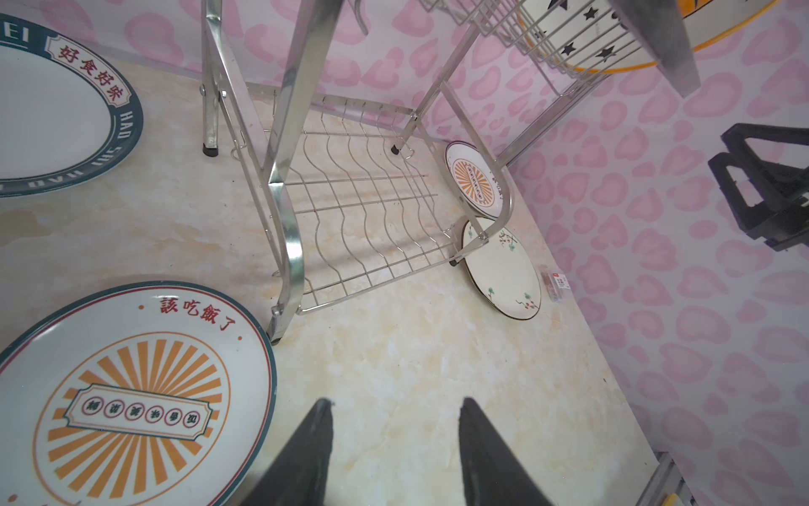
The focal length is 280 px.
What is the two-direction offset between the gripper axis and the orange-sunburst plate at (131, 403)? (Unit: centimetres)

Left 20.0 cm, then down 10.6 cm

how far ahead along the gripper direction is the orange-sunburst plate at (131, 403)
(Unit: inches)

Roughly 3.4 in

